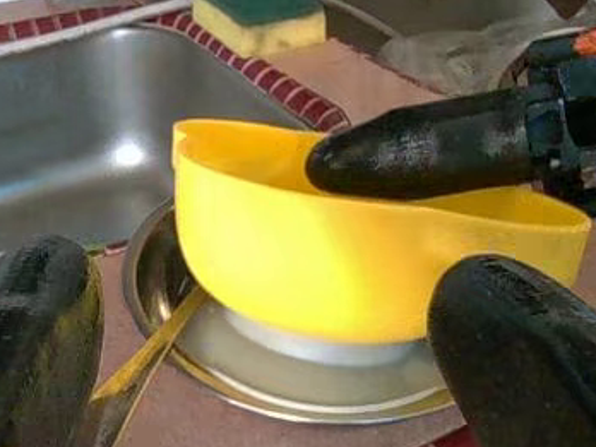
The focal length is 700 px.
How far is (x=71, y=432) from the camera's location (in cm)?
8.6

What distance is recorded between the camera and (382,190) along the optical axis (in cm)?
23.3

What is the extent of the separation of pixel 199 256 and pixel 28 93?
1.421 feet

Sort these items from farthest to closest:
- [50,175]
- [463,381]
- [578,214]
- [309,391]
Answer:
1. [50,175]
2. [309,391]
3. [578,214]
4. [463,381]

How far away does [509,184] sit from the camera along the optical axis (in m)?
0.223

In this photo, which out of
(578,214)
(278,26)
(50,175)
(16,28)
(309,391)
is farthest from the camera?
(50,175)

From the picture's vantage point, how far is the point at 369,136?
0.756ft

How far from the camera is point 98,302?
10.0 cm

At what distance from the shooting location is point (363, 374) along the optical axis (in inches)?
8.99

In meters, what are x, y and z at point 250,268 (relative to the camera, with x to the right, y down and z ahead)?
(-0.014, 0.013, 0.204)

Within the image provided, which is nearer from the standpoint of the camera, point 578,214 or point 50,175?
point 578,214

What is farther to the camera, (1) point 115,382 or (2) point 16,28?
(2) point 16,28

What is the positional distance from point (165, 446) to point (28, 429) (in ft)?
0.556

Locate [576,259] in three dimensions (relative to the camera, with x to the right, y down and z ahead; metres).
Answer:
(0.074, 0.010, 0.192)

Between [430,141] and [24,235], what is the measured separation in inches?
17.71

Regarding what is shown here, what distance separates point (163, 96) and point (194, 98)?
4.5 cm

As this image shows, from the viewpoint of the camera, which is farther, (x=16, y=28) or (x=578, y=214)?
(x=16, y=28)

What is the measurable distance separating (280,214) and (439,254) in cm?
4.4

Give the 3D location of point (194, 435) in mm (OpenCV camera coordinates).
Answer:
(-35, 73, 231)

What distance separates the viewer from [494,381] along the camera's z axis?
9.0 centimetres

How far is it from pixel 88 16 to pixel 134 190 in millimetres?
161

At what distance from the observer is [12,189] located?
605mm

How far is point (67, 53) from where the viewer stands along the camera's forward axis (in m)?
0.577
